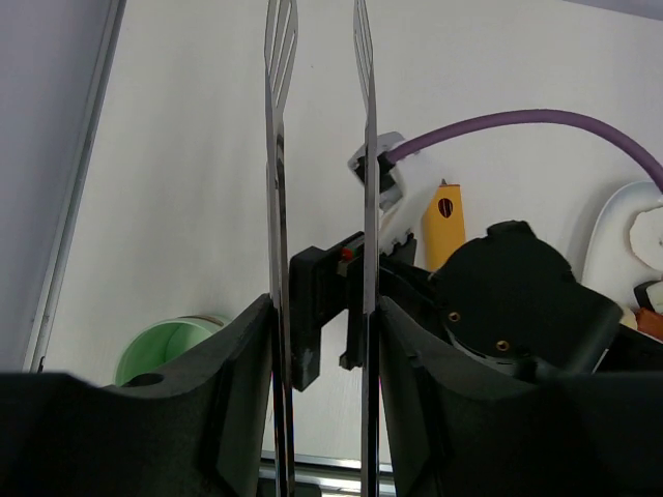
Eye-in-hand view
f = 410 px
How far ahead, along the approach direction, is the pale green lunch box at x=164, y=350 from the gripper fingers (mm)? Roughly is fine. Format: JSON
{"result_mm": 141}
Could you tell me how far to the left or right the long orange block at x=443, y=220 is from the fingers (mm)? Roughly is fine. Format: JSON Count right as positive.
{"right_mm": 145}
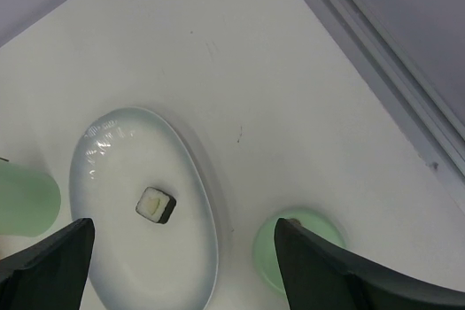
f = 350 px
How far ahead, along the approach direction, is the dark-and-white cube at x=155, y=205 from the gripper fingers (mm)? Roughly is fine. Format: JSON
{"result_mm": 192}
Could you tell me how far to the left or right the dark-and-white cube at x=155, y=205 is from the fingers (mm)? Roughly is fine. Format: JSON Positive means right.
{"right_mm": -39}
